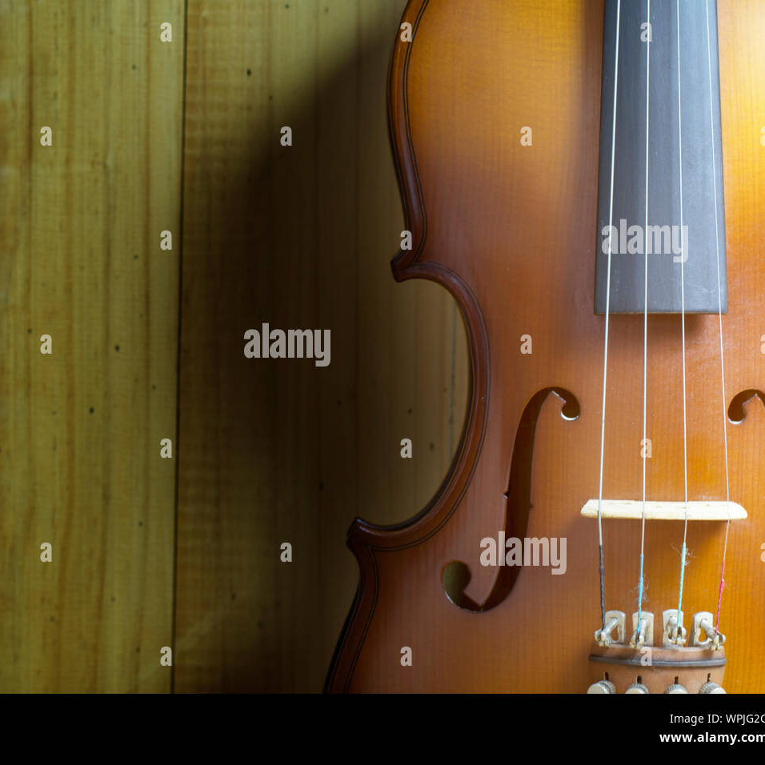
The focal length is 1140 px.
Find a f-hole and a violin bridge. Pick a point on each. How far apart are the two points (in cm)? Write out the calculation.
F-hole: pixel (513, 506), depth: about 33.8 cm
Violin bridge: pixel (662, 510), depth: about 32.7 cm
Gap across the image: about 4.1 cm
Depth gap = 33.8 - 32.7 = 1.1 cm
Total distance = sqrt(gap across the image^2 + depth gap^2) = sqrt(4.1^2 + 1.1^2) = 4.2 cm
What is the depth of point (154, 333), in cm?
41.6
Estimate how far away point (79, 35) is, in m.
0.414
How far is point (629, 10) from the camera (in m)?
0.338
